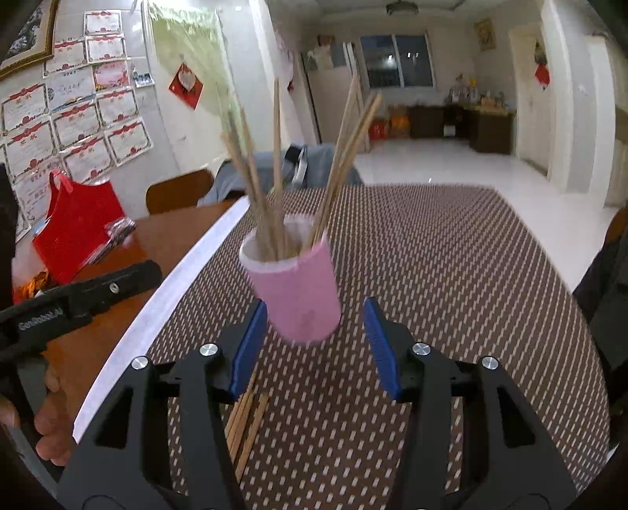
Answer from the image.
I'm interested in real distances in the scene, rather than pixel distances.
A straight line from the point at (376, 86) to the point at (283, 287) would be 4.7 m long.
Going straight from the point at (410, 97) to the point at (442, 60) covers 1.1 m.
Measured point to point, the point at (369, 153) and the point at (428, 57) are 2.4 m apart.
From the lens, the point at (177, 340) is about 0.3 m away.
